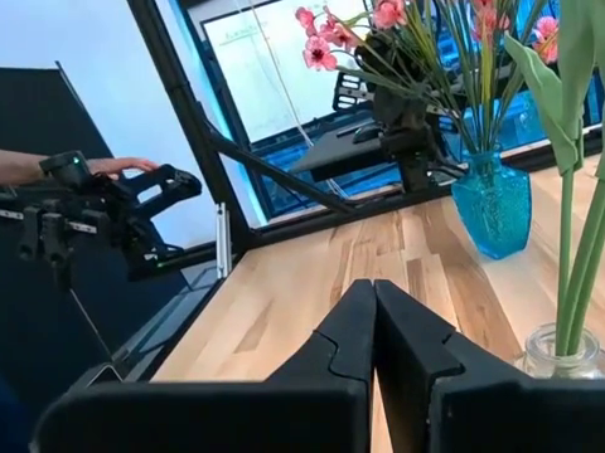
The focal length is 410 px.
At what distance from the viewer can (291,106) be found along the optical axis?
309.2 centimetres

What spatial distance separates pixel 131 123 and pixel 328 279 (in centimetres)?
284.5

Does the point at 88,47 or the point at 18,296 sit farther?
the point at 88,47

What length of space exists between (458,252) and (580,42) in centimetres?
37.5

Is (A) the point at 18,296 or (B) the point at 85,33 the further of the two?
(B) the point at 85,33

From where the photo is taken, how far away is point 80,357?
2273 mm

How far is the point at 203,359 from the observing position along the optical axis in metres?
0.497

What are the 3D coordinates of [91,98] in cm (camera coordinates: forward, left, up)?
(291.6, 142.8, 87.1)

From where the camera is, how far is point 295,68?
9.902ft

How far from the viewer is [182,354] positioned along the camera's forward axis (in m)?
0.527

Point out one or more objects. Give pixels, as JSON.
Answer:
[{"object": "clear vase", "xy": [576, 360]}]

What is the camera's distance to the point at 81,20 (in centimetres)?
282.0

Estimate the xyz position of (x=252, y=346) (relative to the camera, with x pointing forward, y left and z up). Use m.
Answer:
(0.483, 0.057, -0.140)

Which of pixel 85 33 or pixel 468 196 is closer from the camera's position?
pixel 468 196

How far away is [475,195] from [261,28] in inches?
113.39

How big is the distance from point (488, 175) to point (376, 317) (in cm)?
40.5

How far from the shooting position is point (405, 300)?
8.9cm

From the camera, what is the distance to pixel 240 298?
0.626 meters
